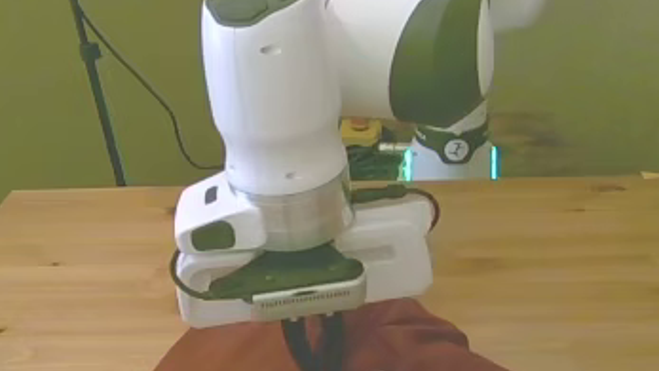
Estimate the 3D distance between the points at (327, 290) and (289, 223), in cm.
8.9
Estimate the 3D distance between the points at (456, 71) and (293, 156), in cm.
12.4
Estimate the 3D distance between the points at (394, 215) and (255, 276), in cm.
11.6
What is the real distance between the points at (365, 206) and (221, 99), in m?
0.142
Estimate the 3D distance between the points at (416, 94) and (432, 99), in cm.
1.1
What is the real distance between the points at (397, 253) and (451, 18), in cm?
17.8
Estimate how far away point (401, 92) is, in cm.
51.0
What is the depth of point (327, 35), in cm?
46.8
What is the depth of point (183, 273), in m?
0.550
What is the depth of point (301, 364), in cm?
63.2
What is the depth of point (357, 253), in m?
0.567
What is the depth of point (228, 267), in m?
0.562
